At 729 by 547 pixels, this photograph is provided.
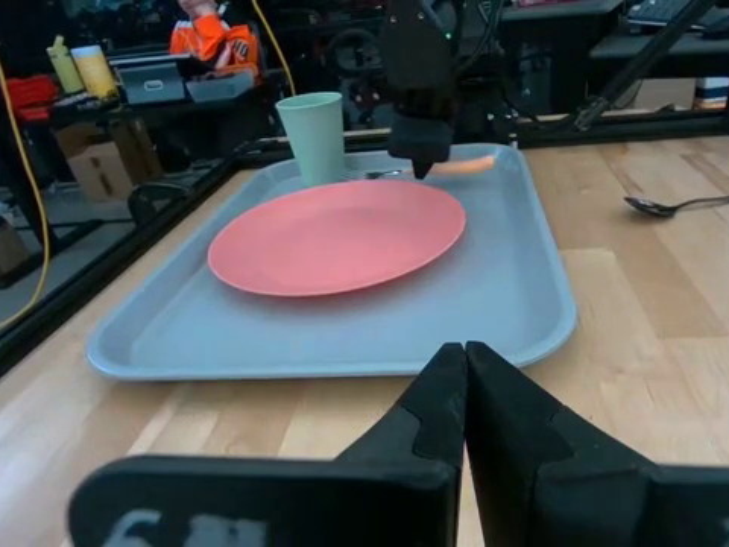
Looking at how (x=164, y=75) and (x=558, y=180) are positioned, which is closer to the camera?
(x=558, y=180)

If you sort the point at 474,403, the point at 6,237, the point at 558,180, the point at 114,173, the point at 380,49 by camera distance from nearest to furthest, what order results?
the point at 474,403
the point at 380,49
the point at 558,180
the point at 6,237
the point at 114,173

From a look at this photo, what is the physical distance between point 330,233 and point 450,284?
16.2 cm

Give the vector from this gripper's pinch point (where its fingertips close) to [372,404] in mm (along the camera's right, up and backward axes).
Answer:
(-16, -61, -197)

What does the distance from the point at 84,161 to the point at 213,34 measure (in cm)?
179.7

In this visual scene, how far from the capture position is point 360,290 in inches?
16.46

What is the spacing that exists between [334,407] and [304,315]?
0.108 meters

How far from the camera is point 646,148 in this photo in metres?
0.633

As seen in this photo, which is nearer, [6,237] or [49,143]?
[6,237]

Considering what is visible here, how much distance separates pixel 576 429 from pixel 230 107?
77.65 inches

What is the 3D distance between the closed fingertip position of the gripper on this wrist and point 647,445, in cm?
20.0

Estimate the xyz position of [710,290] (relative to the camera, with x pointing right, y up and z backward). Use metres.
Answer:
(0.262, -0.013, -0.345)

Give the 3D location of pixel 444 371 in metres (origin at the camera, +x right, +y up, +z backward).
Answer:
(0.014, -0.018, -0.087)

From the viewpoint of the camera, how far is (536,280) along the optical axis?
1.218ft

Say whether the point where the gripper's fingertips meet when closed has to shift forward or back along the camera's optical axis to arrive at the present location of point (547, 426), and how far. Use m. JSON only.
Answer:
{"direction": "back", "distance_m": 0.043}

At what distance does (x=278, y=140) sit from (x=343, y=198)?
0.992ft

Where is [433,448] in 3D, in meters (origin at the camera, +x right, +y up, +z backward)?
(0.009, -0.022, -0.060)

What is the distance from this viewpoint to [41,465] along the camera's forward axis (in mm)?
309

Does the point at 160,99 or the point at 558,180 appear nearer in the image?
the point at 558,180

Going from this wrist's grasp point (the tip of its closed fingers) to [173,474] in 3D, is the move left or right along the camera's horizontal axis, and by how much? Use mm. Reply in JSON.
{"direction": "left", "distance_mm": 35}

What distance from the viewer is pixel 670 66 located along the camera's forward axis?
905mm

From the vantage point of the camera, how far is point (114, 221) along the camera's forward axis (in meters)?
3.045

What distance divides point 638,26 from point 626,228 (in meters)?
0.822

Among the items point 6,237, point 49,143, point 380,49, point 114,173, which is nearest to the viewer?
point 380,49

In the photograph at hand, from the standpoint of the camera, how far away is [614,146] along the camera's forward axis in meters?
0.650

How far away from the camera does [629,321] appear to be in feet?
1.086

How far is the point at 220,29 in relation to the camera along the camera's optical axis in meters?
1.904
